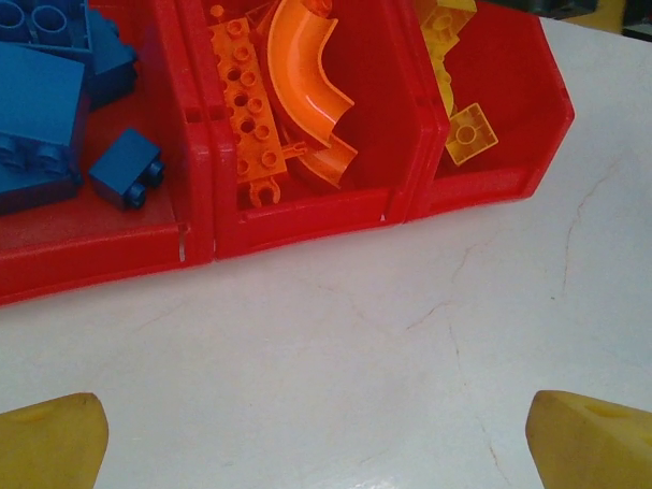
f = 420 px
how far ahead of the gripper tips is the tray at (319, 220) along its axis
Around 15 centimeters to go.

